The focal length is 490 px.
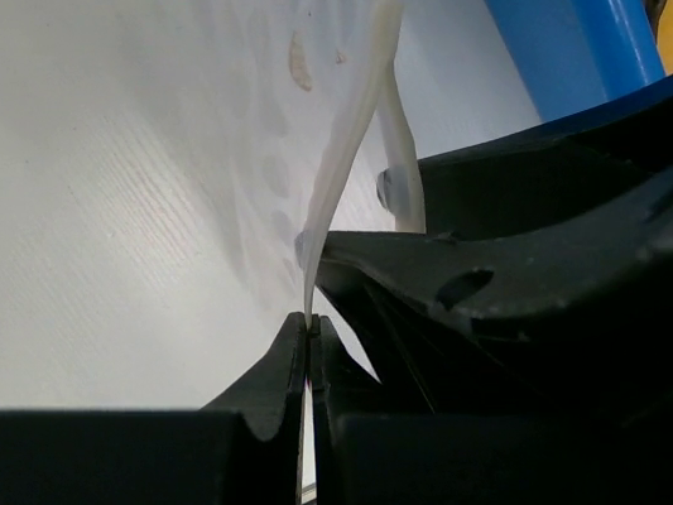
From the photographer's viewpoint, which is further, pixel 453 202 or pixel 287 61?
pixel 287 61

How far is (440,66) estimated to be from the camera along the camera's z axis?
269 mm

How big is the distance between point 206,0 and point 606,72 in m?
0.178

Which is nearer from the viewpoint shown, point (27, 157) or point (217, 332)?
point (27, 157)

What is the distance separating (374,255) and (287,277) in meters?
0.201

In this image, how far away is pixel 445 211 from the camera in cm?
13.4

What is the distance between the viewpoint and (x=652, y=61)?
159 millimetres

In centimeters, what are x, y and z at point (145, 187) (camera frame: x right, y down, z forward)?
(-10.3, -3.5, 26.1)

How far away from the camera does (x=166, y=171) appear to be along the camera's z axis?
260 millimetres

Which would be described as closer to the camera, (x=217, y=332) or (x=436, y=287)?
(x=436, y=287)

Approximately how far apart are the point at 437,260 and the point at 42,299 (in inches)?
10.43

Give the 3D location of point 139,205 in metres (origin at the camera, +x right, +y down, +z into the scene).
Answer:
(-0.107, -0.026, 0.264)

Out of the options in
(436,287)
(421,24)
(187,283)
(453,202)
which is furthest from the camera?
(187,283)

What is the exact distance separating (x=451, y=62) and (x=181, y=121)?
14.8 cm

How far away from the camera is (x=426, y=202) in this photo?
0.139 metres

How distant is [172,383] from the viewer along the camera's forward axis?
30.9 cm

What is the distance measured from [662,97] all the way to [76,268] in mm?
275

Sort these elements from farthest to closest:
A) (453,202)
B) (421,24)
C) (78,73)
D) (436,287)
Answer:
(421,24) > (78,73) > (453,202) > (436,287)

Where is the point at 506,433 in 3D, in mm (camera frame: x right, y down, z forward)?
(12, 13, 34)

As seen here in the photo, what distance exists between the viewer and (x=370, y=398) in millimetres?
85

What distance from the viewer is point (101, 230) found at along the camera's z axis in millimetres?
265

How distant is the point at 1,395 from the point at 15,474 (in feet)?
1.065

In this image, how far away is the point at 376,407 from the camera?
3.17 inches
